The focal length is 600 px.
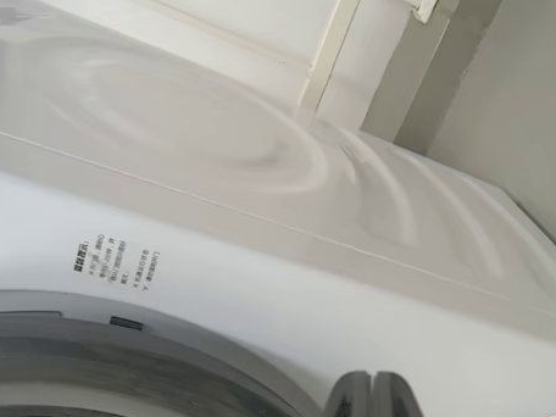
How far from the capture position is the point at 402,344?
0.39 m

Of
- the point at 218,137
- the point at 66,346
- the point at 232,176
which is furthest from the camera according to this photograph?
the point at 218,137

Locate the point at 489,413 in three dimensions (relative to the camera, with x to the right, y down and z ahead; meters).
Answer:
(0.158, 0.152, 0.412)

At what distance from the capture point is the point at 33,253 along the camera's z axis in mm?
356

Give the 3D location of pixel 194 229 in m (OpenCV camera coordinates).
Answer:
(-0.046, 0.013, 0.355)

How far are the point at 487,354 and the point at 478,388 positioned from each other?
3.1cm

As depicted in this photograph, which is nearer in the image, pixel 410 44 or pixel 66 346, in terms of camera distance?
pixel 66 346

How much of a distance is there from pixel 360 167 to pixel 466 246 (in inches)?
5.25

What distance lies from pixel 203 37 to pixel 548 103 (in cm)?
64.7

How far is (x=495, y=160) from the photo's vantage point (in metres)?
0.83

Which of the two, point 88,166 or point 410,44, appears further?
point 410,44

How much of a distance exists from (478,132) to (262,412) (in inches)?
27.04

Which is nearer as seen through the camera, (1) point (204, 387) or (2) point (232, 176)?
(1) point (204, 387)

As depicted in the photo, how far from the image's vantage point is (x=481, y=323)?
38.1 cm

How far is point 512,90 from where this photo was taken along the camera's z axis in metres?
0.85

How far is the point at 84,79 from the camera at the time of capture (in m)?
0.50

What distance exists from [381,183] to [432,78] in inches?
21.14

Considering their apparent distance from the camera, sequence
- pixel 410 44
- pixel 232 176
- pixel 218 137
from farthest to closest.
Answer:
pixel 410 44
pixel 218 137
pixel 232 176

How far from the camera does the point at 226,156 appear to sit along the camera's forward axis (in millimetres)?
470

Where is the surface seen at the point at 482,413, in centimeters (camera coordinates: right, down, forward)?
(15.2, 15.2, 41.1)

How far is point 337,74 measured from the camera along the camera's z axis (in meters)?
1.17

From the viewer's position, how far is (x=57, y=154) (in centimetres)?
37.7

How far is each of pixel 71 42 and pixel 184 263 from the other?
1.008ft
